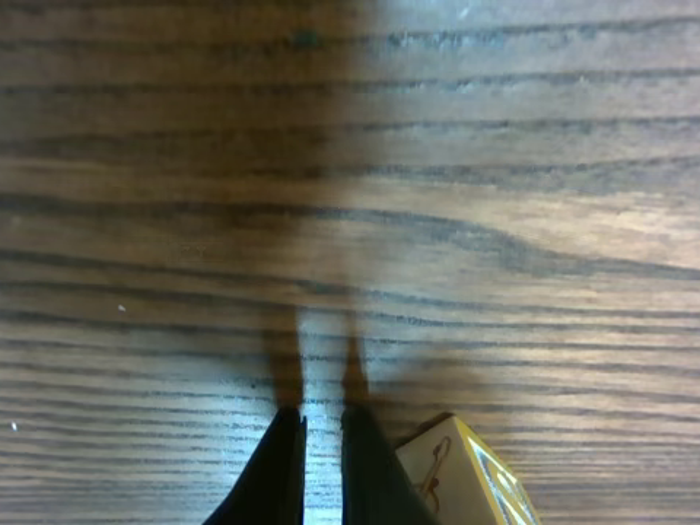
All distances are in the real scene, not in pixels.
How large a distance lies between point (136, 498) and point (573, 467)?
0.102 m

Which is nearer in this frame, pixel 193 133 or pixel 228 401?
pixel 193 133

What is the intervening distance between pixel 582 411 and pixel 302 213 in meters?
0.077

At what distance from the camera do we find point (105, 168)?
6.9 cm

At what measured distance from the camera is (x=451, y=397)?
99 mm

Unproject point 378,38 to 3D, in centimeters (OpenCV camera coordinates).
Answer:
(0.4, -3.1, 6.6)

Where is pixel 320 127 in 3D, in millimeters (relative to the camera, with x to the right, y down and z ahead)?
(-5, -20, 70)

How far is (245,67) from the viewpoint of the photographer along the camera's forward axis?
65mm

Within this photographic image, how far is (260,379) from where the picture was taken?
0.300 ft

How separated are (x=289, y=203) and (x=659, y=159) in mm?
60

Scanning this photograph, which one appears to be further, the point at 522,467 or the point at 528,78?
the point at 522,467

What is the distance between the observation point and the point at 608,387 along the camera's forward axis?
0.103m

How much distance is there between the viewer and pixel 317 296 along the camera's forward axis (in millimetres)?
84

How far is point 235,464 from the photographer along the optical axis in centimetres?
10.2

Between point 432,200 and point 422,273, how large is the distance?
0.014 m

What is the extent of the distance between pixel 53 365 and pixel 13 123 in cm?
4.5

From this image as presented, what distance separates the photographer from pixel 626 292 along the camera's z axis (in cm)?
9.2

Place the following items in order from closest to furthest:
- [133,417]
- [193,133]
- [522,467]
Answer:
[193,133] → [133,417] → [522,467]

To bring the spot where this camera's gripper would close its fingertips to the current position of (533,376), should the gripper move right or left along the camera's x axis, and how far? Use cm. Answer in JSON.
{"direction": "right", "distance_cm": 4.5}

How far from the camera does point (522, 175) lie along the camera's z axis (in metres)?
0.078

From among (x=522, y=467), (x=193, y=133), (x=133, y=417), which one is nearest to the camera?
(x=193, y=133)

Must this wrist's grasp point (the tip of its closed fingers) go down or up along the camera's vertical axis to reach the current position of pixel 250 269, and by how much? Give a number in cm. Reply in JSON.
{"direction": "up", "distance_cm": 3.3}

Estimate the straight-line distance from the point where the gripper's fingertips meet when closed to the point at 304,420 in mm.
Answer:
3

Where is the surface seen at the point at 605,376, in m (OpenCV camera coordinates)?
(0.053, 0.024, 0.102)

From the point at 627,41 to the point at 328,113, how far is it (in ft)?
0.144

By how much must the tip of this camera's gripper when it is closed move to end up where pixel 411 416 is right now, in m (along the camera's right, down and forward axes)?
(0.020, -0.002, 0.006)
